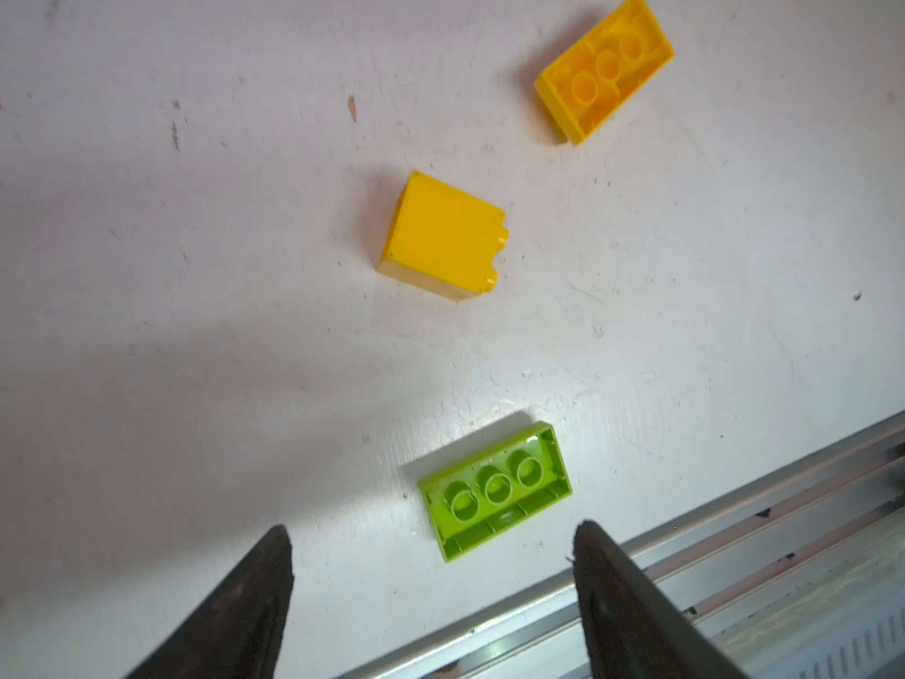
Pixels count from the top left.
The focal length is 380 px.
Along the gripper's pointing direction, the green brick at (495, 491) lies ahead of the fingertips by 6.0 cm.
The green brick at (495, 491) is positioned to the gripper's right.
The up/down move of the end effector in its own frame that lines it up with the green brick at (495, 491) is 4.7 cm down.
